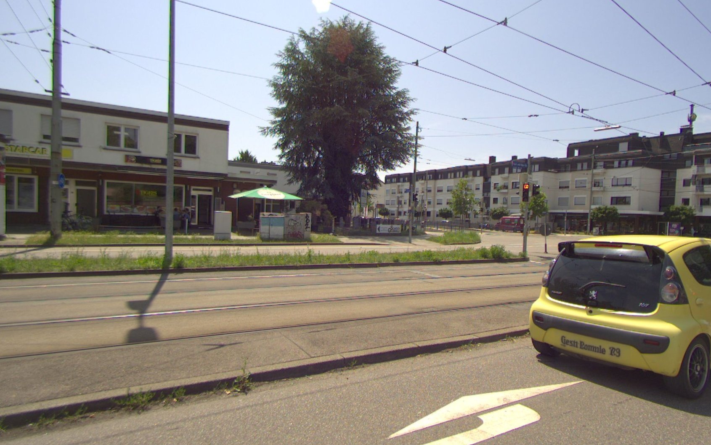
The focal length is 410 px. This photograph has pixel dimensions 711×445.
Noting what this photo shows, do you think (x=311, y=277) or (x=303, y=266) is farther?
(x=303, y=266)

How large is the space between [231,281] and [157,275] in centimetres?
179

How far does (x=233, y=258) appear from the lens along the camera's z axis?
433 inches

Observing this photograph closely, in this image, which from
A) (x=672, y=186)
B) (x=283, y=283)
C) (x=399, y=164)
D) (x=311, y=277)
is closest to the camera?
(x=283, y=283)

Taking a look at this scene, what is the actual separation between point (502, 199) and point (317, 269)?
73.6 metres

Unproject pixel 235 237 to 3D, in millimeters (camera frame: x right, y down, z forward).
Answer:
(-6108, 740, 21360)

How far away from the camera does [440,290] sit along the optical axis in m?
8.58

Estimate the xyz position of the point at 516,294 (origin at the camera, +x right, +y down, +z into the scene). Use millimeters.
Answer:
(3295, 1424, 8405)

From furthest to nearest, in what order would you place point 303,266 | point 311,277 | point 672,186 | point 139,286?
point 672,186 > point 303,266 > point 311,277 > point 139,286

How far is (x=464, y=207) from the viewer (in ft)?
253

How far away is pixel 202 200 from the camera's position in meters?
33.1

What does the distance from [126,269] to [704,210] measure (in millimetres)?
72206

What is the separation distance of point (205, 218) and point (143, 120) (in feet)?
25.3

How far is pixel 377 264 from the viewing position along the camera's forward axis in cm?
1248

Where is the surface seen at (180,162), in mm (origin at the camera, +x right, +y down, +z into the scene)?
(-10790, -3589, 25966)

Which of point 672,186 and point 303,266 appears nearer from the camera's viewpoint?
point 303,266

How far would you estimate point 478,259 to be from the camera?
14.9 meters

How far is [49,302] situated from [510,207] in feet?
254

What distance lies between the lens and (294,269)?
10939 millimetres

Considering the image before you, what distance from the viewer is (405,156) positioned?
39.4 metres

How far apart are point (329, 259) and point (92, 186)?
69.8 ft

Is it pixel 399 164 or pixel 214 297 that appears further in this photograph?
pixel 399 164

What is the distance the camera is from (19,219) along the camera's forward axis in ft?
78.1
